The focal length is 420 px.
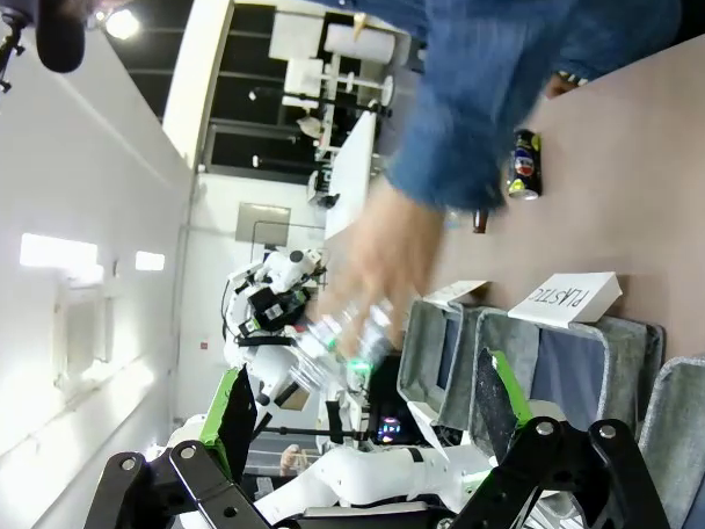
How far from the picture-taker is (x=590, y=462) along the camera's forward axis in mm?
89

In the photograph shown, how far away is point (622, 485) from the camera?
7.2 cm

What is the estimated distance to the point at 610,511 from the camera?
7.3 cm

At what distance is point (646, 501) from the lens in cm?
6.6
